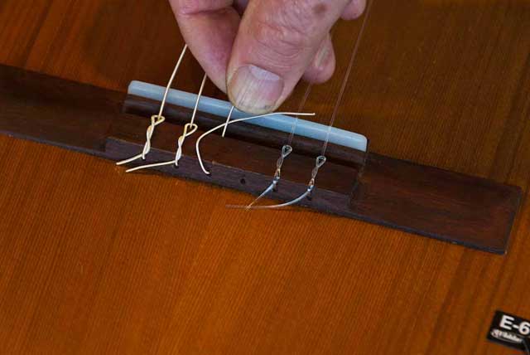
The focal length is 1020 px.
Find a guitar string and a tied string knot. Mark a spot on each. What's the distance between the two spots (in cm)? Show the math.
Guitar string: pixel (283, 150), depth ≈ 32.8 cm
Tied string knot: pixel (182, 138), depth ≈ 32.6 cm
Offset across the image ≈ 3.3 cm
Depth offset = 32.8 - 32.6 = 0.2 cm
Straight-line distance = sqrt(offset across the image^2 + depth offset^2) = sqrt(3.3^2 + 0.2^2) = 3.3 cm
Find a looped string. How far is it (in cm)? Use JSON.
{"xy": [159, 116], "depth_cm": 33.2}
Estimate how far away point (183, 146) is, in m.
0.328
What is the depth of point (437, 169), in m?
0.335
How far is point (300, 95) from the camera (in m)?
0.348
